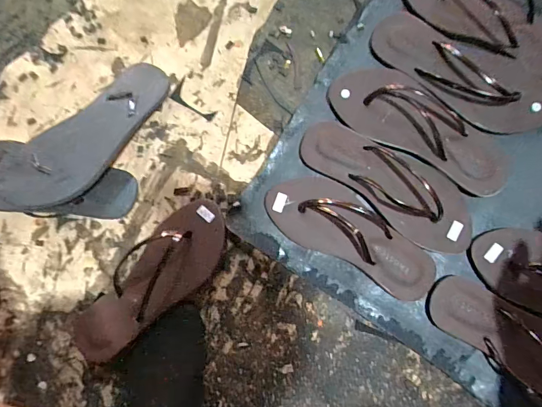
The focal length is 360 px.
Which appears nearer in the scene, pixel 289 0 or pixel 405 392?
pixel 405 392

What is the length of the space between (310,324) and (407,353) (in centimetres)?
13.0

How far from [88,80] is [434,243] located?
550 mm

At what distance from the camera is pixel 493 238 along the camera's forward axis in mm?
474

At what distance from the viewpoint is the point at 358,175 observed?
489 millimetres

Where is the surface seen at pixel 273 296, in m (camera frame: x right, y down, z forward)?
(0.003, 0.127, 0.505)

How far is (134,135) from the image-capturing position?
539 mm

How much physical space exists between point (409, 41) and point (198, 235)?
1.306 feet

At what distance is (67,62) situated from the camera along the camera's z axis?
1.812 feet

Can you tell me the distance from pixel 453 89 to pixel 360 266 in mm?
274

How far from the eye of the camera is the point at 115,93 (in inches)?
20.10

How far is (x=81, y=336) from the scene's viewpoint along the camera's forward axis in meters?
0.523

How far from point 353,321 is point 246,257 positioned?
0.168 m

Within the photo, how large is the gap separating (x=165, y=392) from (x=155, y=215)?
23.6 centimetres

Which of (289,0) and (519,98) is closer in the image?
(519,98)

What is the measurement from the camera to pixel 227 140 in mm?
526

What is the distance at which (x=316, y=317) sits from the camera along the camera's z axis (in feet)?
1.626

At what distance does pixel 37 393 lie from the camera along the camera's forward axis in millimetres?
526

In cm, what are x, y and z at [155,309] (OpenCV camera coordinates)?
(-15.2, 13.9, 48.8)

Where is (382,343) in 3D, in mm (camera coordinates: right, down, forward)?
(148, 185, 485)
